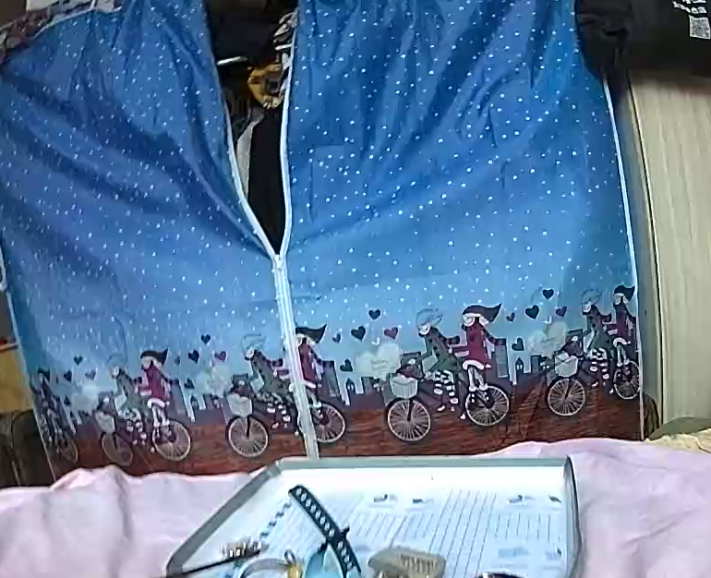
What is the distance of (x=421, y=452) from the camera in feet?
3.93

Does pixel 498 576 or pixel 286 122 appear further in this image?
pixel 286 122

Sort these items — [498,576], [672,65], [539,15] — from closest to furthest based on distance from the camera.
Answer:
1. [498,576]
2. [672,65]
3. [539,15]

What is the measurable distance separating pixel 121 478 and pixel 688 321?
123.2 centimetres

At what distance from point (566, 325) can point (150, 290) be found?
0.92 metres

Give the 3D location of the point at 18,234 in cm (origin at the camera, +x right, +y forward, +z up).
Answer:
(-87.1, 130.5, 19.9)

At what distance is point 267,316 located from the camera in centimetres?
121.0

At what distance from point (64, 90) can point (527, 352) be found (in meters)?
1.29

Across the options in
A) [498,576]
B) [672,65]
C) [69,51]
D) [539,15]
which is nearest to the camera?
[498,576]

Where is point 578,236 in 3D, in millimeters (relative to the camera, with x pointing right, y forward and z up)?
(469, 1153, 131)

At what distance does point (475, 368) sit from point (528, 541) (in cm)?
73.1

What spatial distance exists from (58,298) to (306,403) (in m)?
0.68

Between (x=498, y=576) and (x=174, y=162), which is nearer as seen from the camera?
(x=498, y=576)

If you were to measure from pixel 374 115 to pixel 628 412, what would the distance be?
2.898 feet

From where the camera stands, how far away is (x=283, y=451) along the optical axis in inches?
48.59

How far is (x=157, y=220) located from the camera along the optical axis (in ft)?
4.11

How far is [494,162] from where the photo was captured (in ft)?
3.76

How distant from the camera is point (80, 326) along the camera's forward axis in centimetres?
127.7

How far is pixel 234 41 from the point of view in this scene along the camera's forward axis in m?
1.25

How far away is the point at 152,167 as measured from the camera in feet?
4.09

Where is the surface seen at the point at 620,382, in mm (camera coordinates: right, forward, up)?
(607, 1194, -189)

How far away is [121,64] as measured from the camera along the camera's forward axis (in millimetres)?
1229
